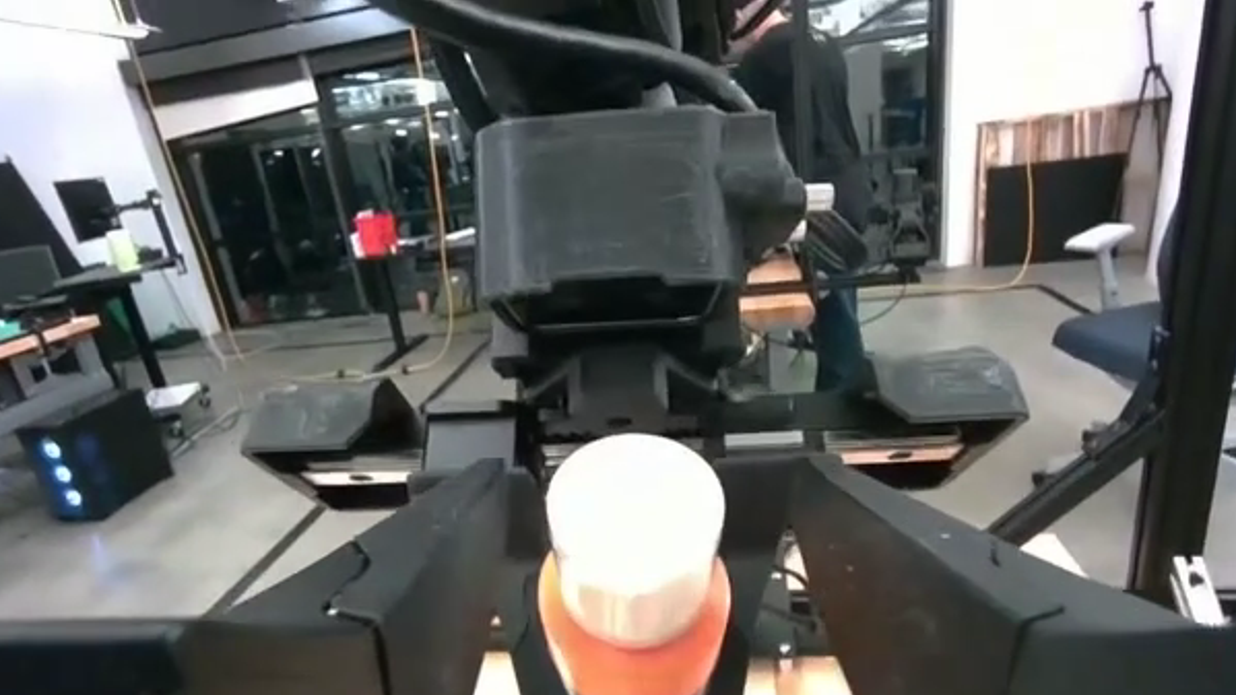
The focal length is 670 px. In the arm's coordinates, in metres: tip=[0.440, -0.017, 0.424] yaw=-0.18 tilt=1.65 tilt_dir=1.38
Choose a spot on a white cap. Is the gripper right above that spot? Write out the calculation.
White cap: pixel (638, 510)
Where the gripper would land: (660, 490)
Error right in the image ≈ -0.004 m
Error up in the image ≈ -0.013 m
Image right, in the arm's axes = (cos(yaw), sin(yaw)) = (cos(-0.18), sin(-0.18)) = (0.984, -0.179)
Image up, in the arm's axes = (-sin(yaw), cos(yaw)) = (0.179, 0.984)
Move = error right * image right + error up * image up = -0.004 * (0.984, -0.179) + (-0.013) * (0.179, 0.984) = (-0.006, -0.012) m
New position = tip + move = (0.440, -0.017) + (-0.006, -0.012) = (0.434, -0.029) m
Distance to move = sqrt((-0.006)^2 + (-0.012)^2) = 0.013 m
Lined up (within 0.02 m)? 0.013 < 0.02, so yes
